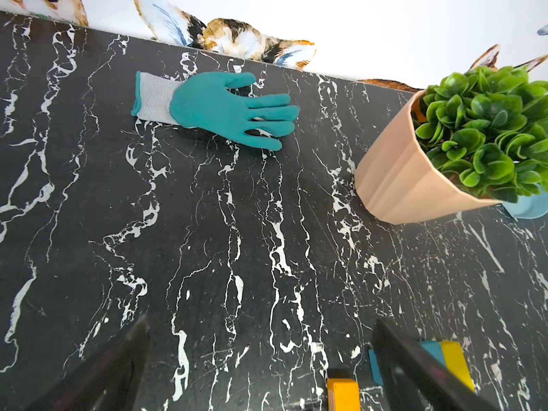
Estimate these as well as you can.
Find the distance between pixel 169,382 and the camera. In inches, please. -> 8.2 inches.
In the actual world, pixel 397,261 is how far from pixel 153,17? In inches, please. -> 19.6 inches.
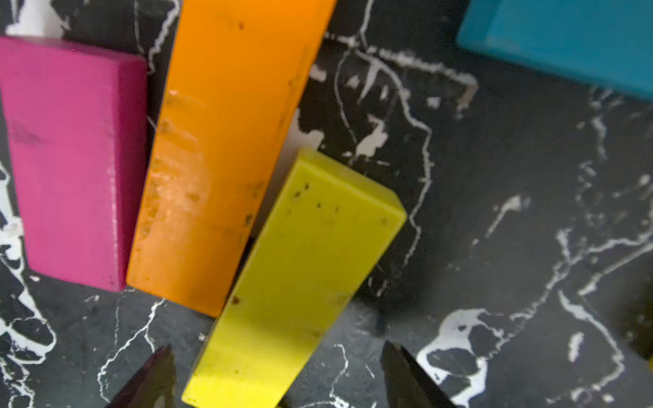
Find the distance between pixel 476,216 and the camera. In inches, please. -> 3.7 inches.
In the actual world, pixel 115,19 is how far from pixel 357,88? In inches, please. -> 2.4 inches.
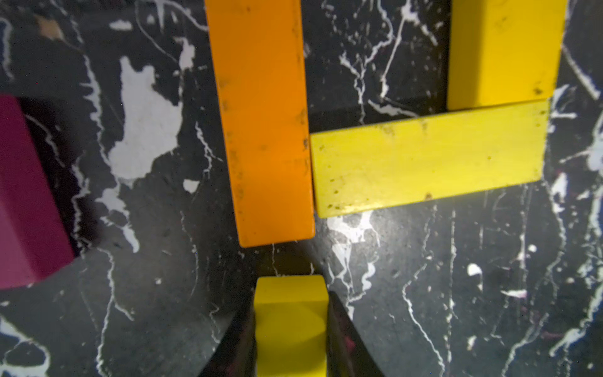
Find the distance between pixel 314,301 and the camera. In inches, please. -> 3.1 inches.
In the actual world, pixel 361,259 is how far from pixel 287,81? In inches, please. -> 3.1 inches.
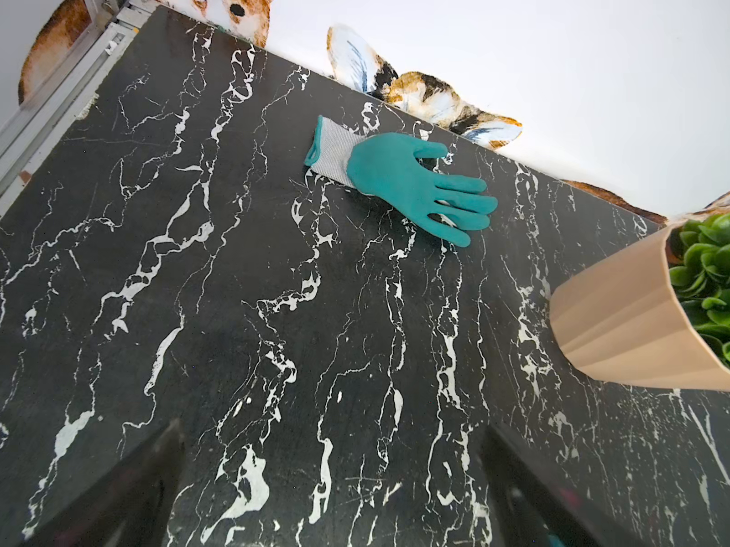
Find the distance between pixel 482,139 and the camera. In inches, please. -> 18.8 inches.
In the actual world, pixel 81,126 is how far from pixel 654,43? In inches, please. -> 23.4 inches.
